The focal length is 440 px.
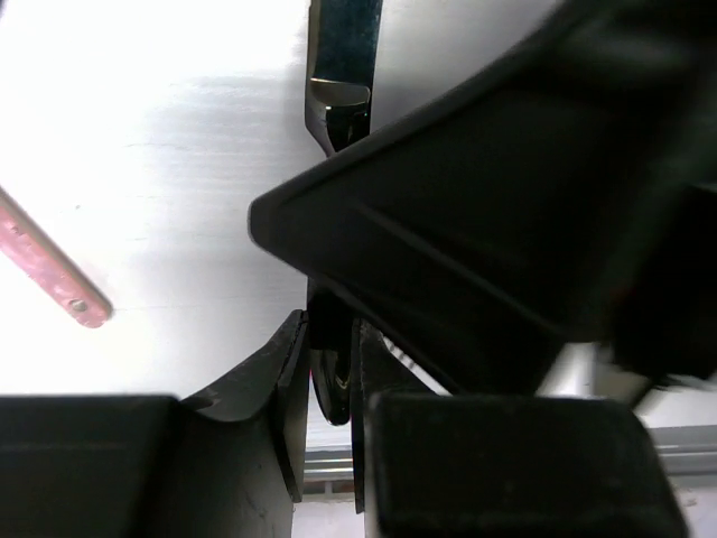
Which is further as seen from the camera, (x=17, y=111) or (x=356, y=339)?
(x=17, y=111)

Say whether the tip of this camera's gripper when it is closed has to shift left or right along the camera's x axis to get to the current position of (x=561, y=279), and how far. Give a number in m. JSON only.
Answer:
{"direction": "right", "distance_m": 0.045}

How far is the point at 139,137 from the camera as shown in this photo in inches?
5.84

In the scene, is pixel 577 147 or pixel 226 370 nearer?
pixel 577 147

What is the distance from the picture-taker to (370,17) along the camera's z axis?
0.372ft

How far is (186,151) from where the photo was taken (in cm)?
15.2

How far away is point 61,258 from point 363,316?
0.128 meters

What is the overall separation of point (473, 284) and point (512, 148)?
2.7cm

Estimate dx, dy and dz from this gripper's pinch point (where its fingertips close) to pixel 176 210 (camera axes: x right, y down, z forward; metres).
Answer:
(-0.059, -0.040, 0.013)

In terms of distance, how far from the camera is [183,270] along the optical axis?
17.4 centimetres

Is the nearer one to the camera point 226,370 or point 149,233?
point 149,233

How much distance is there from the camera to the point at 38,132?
145mm

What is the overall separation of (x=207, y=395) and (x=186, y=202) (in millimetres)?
101

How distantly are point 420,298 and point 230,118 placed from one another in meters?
0.094

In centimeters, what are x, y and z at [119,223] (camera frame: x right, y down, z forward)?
(-8.6, -1.8, 16.3)

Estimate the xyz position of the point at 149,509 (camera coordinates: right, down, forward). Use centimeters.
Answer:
(-1.7, 2.0, 3.7)

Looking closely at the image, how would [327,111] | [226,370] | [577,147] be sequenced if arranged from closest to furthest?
[577,147]
[327,111]
[226,370]

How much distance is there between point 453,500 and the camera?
0.096 ft

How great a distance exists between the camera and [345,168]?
97 mm

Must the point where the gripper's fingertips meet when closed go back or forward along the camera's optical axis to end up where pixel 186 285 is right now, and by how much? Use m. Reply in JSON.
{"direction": "forward", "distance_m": 0.028}

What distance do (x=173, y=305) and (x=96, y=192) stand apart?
52mm

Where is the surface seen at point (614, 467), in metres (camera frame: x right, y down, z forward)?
(0.018, 0.014, 0.030)

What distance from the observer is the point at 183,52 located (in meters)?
0.137

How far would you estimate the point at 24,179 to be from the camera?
0.498 feet

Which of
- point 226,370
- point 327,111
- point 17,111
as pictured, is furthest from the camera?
point 226,370

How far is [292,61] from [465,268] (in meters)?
0.095

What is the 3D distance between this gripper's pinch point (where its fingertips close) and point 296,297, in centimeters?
4.0
